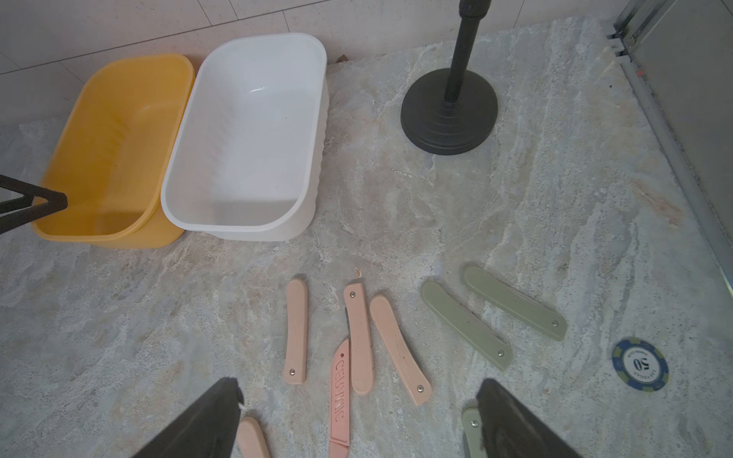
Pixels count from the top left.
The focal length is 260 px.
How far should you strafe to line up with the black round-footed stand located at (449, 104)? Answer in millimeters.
Maybe 111 millimeters to the right.
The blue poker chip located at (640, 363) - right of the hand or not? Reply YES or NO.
YES.
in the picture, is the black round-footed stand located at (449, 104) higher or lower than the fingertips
In the picture, the black round-footed stand located at (449, 104) appears higher than the fingertips.
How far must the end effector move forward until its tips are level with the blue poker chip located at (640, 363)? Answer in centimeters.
9.7 centimeters more.
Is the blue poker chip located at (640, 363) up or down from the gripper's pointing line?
In the gripper's frame, the vertical direction toward the blue poker chip located at (640, 363) is down.
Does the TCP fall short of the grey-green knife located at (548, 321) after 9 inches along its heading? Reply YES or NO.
NO.
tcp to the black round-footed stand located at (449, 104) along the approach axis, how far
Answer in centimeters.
Around 29.2 centimeters to go.
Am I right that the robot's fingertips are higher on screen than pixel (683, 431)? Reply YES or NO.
YES.
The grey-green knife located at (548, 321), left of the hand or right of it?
From what I can see, right.
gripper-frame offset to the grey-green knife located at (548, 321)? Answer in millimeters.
The gripper should go 178 millimeters to the right, 84 millimeters down and 122 millimeters forward.
